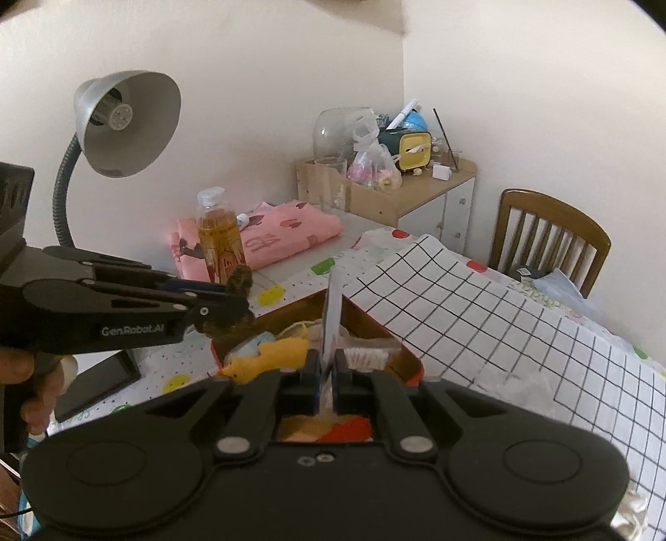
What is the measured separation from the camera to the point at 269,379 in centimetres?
9.1

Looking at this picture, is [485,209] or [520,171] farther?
[485,209]

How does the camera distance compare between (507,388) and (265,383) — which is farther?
(507,388)

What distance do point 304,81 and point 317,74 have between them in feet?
0.18

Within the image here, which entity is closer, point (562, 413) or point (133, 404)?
point (562, 413)

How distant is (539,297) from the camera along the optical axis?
1.535 feet

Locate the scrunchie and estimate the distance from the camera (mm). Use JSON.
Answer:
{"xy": [240, 280], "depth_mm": 224}

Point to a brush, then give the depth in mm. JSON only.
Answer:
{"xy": [366, 354], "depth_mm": 323}

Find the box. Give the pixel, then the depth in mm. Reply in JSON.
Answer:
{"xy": [371, 323], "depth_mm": 370}

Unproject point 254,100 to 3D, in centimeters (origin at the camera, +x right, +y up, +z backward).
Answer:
(-18.6, 47.1, -68.1)

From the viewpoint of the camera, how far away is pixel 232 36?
1.794ft

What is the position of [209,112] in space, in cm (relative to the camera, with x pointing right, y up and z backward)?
(-28.0, 40.8, -61.5)

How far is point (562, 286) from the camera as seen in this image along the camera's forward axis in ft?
2.61

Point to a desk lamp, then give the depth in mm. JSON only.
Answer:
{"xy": [125, 125], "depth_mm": 286}

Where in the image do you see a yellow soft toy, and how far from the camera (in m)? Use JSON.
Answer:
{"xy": [271, 358], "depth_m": 0.324}

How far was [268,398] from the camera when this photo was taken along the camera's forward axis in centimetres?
7.8

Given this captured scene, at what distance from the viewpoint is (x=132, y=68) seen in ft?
1.42

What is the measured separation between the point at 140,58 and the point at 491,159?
1.15 metres

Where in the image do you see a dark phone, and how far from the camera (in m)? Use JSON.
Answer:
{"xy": [96, 383], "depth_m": 0.345}

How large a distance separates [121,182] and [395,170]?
0.70 m

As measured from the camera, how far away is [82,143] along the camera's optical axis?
223mm

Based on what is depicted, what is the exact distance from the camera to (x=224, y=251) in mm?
448

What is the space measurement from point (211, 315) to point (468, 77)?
1.19 metres
